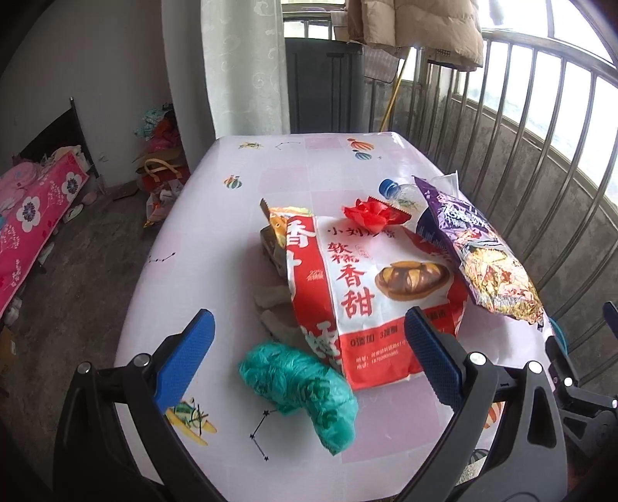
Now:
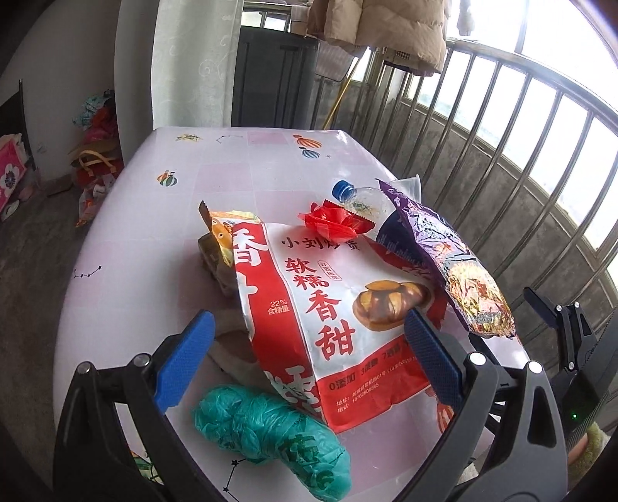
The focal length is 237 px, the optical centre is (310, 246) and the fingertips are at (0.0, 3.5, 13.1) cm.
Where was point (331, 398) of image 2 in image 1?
[352, 354]
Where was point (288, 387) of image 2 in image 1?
[318, 341]
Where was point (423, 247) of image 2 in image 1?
[446, 233]
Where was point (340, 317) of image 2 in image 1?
[363, 285]
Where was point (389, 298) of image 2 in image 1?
[408, 274]
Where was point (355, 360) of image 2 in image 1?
[374, 322]
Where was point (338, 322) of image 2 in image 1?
[361, 288]
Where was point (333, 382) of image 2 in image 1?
[354, 339]
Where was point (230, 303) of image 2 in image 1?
[282, 281]
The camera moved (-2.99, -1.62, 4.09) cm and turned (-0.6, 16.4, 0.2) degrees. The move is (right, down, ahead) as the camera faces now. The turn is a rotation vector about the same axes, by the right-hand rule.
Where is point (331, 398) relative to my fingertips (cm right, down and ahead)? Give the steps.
Match in image 1: (352, 354)
Lens distortion: too large to triangulate
Estimated depth ~ 12.9 cm
Right of the camera ~ 1.4 cm
Down from the camera ~ 9.7 cm
From the fingertips = (right, down, depth) - fingertips = (1.4, 9.7, 12.9) - (0.0, 3.5, 13.1) = (1.4, 6.2, -0.2) cm
Between the fingers? no
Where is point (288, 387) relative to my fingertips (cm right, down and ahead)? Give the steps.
Match in image 1: (318, 341)
Lens distortion: too large to triangulate
Estimated depth ~ 12.9 cm
Right of the camera ~ -1.4 cm
Down from the camera ~ 8.9 cm
From the fingertips = (right, down, depth) - fingertips = (-1.4, 8.9, 12.9) - (0.0, 3.5, 13.1) = (-1.4, 5.4, -0.2) cm
Between the fingers? no
